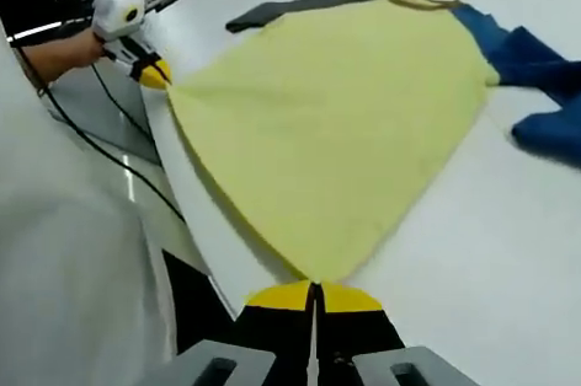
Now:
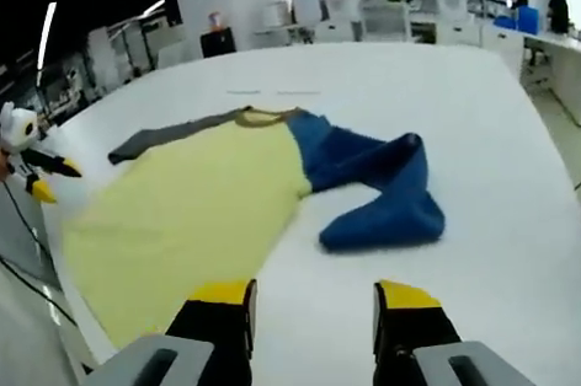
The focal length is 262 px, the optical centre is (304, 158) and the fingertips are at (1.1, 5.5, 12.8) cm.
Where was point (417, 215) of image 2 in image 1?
out of view
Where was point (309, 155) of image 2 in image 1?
[487, 47]
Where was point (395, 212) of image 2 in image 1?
out of view
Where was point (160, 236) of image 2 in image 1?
[313, 100]
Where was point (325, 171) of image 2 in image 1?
[512, 68]
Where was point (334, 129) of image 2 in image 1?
[515, 29]
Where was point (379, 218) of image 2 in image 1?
[569, 130]
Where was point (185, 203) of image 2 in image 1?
[342, 68]
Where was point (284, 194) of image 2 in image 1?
[471, 78]
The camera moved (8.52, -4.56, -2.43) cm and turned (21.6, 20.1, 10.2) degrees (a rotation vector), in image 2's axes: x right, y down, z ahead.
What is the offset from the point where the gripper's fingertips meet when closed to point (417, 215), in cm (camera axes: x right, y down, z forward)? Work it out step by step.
In image 1: out of view, so can't triangulate
Depth by eye ≈ 20.7 cm
Right of the camera ≈ 9.7 cm
Down from the camera ≈ 5.0 cm
Offset = (right, down, depth) − fingertips = (9.7, 5.0, 20.7) − (1.1, 5.5, 12.8) = (8.6, -0.5, 7.9) cm
Between the fingers? no
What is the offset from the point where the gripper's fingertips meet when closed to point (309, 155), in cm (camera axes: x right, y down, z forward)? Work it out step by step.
In image 1: (487, 47)
Lens distortion: too large to triangulate
Depth by eye ≈ 32.6 cm
Right of the camera = (x − centre x) × depth / focal length = (309 − 304) × 32.6 / 262 = 0.6 cm
Down from the camera = (y − centre y) × depth / focal length = (155 − 158) × 32.6 / 262 = -0.4 cm
Offset = (right, down, depth) − fingertips = (0.6, -0.4, 32.6) − (1.1, 5.5, 12.8) = (-0.5, -5.9, 19.8) cm
Between the fingers? no
